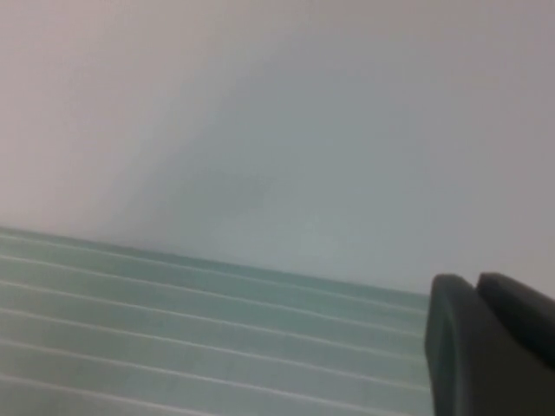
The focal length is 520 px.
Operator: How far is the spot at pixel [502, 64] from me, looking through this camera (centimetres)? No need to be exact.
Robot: Approximately 50 centimetres.
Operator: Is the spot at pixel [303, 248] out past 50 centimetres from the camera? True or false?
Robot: true
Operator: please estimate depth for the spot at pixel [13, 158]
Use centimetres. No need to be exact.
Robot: 62 centimetres, roughly.
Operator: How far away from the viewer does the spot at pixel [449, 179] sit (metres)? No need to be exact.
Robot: The camera is 0.58 metres from the spot at pixel [449, 179].
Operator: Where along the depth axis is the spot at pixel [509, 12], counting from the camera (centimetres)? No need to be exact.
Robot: I'd estimate 47 centimetres.
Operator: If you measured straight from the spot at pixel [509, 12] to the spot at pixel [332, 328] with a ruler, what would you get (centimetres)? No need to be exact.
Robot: About 37 centimetres apart.
